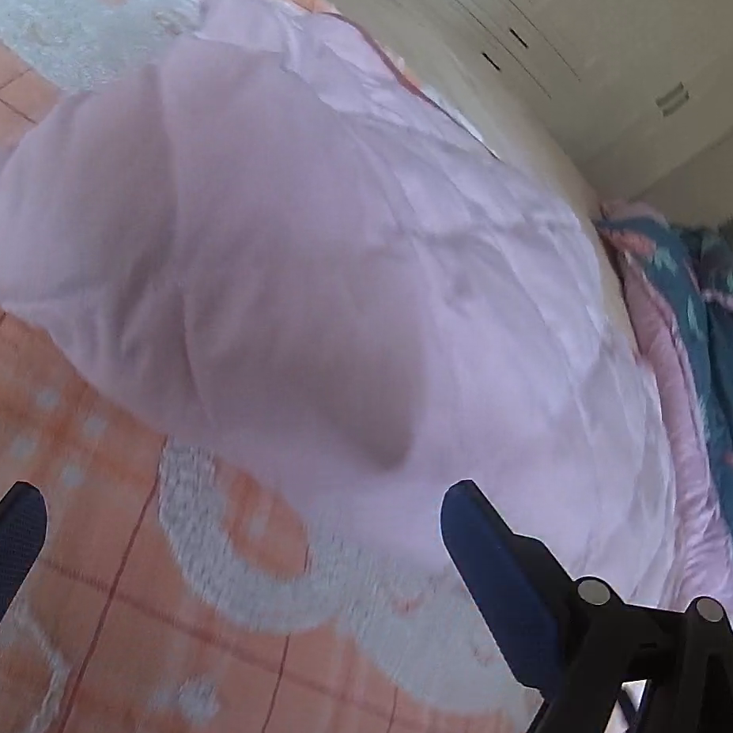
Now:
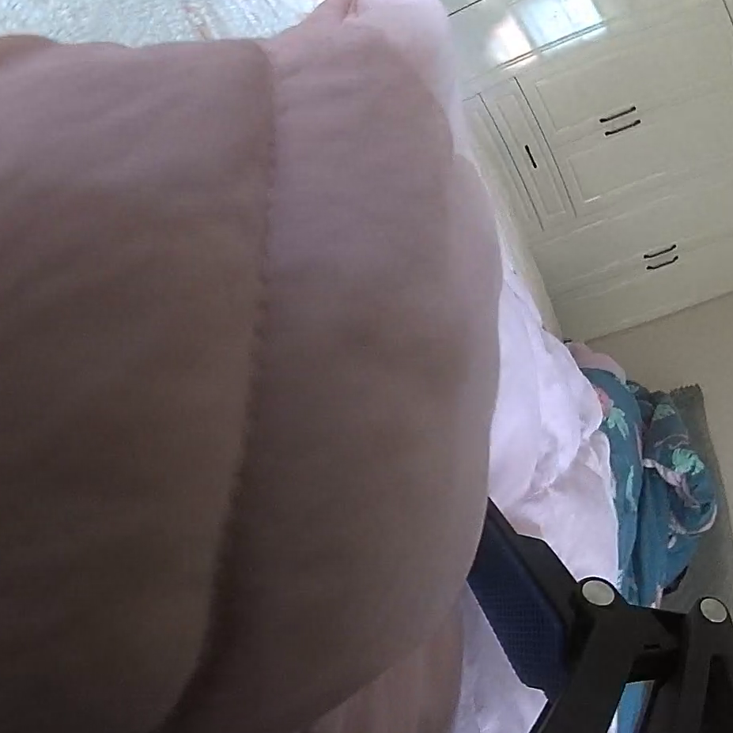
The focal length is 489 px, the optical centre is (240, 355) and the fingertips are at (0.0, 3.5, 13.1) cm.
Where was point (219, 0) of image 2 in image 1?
[177, 2]
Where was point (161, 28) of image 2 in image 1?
[146, 35]
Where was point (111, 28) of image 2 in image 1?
[115, 48]
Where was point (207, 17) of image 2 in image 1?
[173, 18]
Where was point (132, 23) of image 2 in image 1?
[126, 39]
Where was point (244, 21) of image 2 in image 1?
[199, 10]
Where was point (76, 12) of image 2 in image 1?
[89, 44]
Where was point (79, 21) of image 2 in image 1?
[94, 50]
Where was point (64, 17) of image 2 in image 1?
[84, 50]
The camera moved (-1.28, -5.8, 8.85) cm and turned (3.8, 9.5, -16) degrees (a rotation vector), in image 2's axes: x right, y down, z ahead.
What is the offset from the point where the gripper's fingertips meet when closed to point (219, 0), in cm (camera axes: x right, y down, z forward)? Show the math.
In image 1: (177, 2)
Lens distortion: too large to triangulate
Depth by eye ≈ 23.1 cm
Right of the camera ≈ -1.3 cm
Down from the camera ≈ -20.8 cm
From the fingertips = (right, down, depth) − fingertips = (-1.3, -20.8, 23.1) − (0.0, 3.5, 13.1) = (-1.3, -24.3, 10.0) cm
Between the fingers? no
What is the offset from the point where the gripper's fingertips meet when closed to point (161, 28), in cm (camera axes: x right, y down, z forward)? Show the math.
In image 1: (146, 35)
Lens distortion: too large to triangulate
Depth by eye ≈ 18.4 cm
Right of the camera ≈ -3.6 cm
Down from the camera ≈ -14.9 cm
From the fingertips = (right, down, depth) − fingertips = (-3.6, -14.9, 18.4) − (0.0, 3.5, 13.1) = (-3.6, -18.4, 5.3) cm
Between the fingers? no
